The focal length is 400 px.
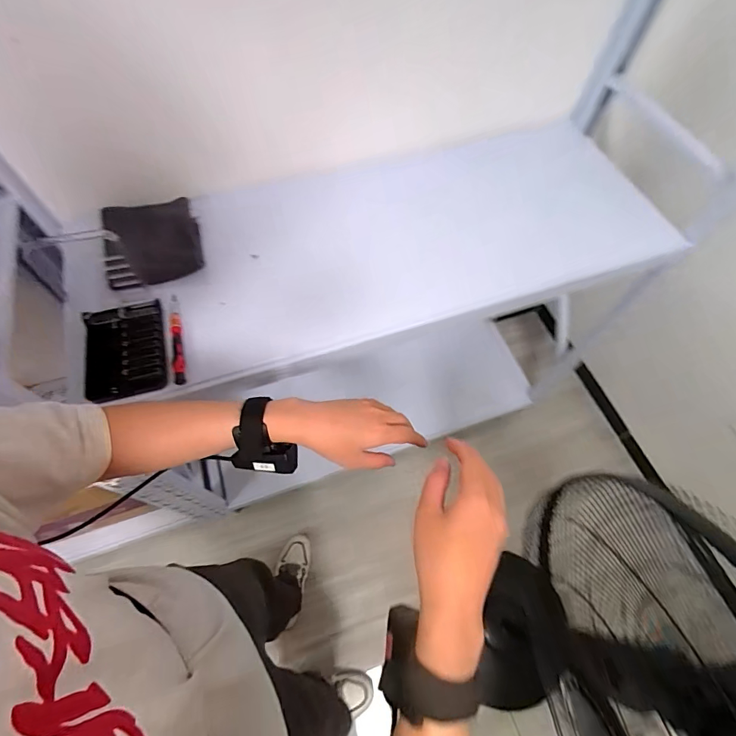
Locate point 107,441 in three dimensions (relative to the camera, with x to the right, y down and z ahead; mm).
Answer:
(-254, 72, 393)

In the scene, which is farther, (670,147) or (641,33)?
(670,147)

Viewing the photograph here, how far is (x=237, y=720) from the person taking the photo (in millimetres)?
400

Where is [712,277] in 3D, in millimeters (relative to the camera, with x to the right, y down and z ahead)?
(899, -237, 1052)

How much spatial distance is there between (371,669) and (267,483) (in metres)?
0.609

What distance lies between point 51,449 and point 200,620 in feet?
0.810

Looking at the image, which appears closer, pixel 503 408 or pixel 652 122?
pixel 652 122

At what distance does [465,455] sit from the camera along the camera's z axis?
35.7 cm

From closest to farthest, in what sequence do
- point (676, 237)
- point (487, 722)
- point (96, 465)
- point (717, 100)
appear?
point (96, 465) → point (717, 100) → point (676, 237) → point (487, 722)

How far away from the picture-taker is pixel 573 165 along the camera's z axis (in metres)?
0.999

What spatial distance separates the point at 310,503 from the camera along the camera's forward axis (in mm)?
1389

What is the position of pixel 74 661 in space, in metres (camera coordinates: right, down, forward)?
(-0.176, 0.176, 0.241)

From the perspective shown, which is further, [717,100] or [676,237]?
[676,237]

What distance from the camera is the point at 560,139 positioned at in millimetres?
965

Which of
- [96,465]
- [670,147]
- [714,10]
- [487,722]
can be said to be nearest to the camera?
[96,465]

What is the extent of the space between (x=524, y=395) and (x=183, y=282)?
1.173 metres

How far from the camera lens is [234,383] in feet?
2.030

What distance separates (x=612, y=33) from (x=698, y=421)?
41.33 inches

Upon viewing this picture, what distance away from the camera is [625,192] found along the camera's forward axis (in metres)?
1.005

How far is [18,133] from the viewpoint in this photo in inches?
26.04

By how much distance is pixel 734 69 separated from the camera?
0.778 meters

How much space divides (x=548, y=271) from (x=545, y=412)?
2.199ft

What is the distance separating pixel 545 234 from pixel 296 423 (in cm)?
99.1
